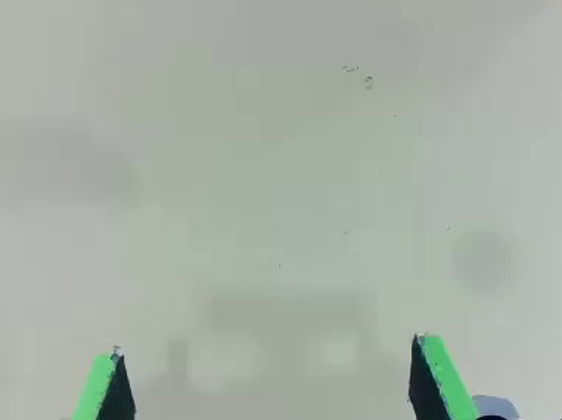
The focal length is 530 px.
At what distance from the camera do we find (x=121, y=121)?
0.265 meters

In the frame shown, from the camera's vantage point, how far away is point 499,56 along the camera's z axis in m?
0.314

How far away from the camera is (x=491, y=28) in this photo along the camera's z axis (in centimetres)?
31.7

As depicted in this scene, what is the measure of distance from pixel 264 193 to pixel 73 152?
4.01 inches

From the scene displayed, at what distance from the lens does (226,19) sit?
0.284 m

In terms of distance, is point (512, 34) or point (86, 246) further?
point (512, 34)

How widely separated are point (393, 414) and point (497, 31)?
0.812 feet

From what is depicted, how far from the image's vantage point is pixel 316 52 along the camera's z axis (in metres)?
0.291

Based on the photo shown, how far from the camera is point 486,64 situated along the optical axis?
1.022ft

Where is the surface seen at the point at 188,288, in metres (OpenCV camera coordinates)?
(-0.046, 0.039, 0.259)

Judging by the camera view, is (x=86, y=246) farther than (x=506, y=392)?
No

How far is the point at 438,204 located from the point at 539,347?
0.110 meters

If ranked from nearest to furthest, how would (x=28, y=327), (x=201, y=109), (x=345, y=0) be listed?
(x=28, y=327)
(x=201, y=109)
(x=345, y=0)

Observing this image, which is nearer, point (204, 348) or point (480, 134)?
point (204, 348)

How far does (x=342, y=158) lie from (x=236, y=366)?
0.122 metres

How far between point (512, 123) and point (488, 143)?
0.025m

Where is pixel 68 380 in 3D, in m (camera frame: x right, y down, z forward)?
(-0.105, 0.085, 0.241)

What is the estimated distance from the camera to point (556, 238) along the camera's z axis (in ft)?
0.992

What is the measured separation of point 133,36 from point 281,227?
0.432 ft

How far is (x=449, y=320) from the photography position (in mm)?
281

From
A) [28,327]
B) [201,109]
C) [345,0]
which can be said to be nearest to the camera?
[28,327]

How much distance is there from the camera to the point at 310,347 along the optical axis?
266mm

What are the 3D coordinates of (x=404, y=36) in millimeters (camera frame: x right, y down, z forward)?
(75, -105, 303)
